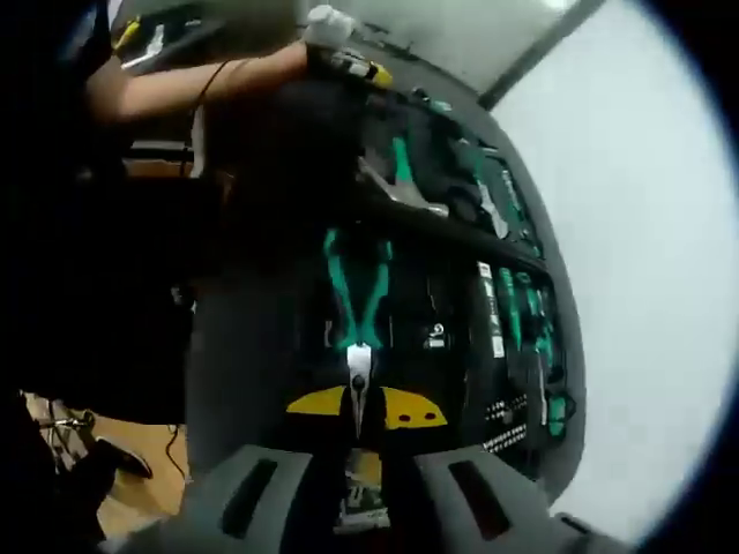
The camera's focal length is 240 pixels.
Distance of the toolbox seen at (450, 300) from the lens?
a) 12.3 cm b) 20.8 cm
b
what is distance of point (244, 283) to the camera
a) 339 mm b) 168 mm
b
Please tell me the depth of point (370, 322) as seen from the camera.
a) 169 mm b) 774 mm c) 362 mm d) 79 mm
a
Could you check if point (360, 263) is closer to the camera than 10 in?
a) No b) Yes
b
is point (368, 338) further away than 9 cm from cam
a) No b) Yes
b
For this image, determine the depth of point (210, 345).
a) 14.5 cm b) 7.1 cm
a
